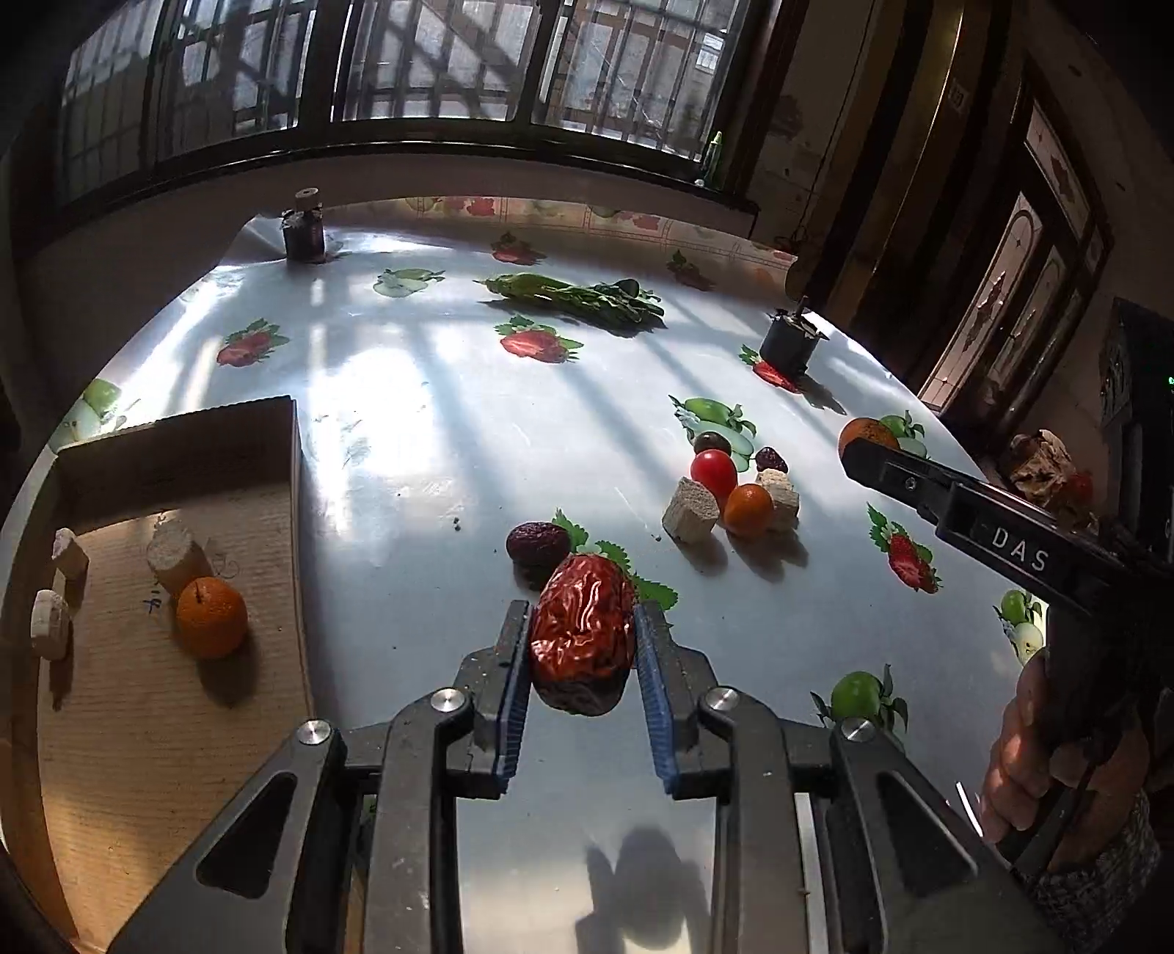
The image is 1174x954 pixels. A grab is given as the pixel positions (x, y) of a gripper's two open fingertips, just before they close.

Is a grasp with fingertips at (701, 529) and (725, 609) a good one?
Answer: No

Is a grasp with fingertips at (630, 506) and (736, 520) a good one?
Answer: No

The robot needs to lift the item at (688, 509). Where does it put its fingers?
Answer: [[670, 473], [705, 572]]

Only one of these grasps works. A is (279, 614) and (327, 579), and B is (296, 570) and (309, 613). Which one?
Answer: A

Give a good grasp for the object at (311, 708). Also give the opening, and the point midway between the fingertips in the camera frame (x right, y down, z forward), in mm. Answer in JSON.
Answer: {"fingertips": [[279, 594], [327, 587]], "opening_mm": 25, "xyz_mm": [-129, 44, 174]}

